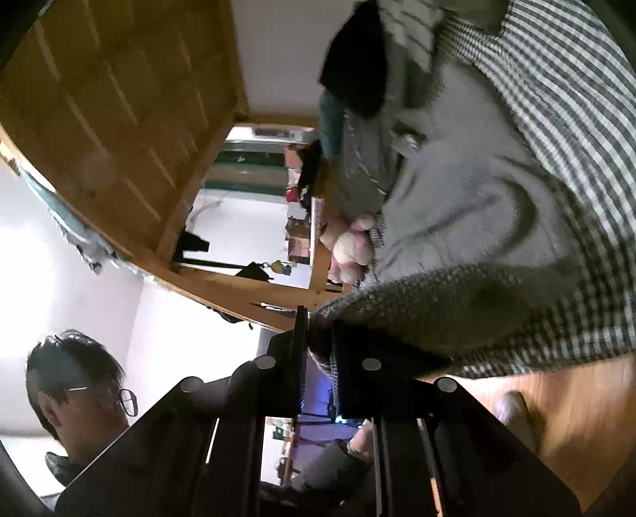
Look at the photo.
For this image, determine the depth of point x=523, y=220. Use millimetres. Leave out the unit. 171
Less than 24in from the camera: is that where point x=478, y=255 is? yes
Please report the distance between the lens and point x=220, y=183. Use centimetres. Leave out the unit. 246.3
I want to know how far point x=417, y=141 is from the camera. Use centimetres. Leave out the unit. 42.2
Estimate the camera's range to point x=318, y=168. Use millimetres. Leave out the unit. 1361
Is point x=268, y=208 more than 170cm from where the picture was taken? yes
